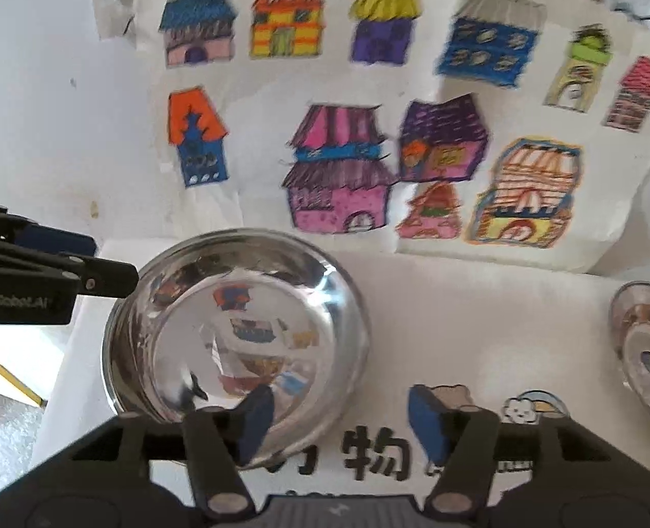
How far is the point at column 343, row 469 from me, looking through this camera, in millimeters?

190 millimeters or so.

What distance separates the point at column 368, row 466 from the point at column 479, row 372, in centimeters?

Roughly 9.9 centimeters.

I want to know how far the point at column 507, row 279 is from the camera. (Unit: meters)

Its depth is about 0.285 meters.

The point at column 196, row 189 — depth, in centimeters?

I'd estimate 27.6 centimeters.

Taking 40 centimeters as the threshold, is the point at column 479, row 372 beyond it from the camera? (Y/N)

N

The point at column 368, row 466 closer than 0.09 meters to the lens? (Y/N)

N

